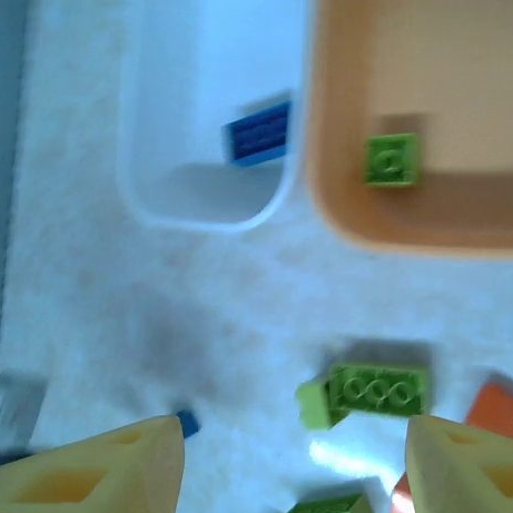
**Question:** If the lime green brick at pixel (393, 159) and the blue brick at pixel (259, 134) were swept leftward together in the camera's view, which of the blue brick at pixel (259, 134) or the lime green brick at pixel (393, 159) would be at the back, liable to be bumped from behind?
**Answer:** the lime green brick

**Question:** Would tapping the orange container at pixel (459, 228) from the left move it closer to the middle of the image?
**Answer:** no

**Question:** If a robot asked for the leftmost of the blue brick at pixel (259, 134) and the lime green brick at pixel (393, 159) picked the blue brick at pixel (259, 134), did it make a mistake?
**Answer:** no

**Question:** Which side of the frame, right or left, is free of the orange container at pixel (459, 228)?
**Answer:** left

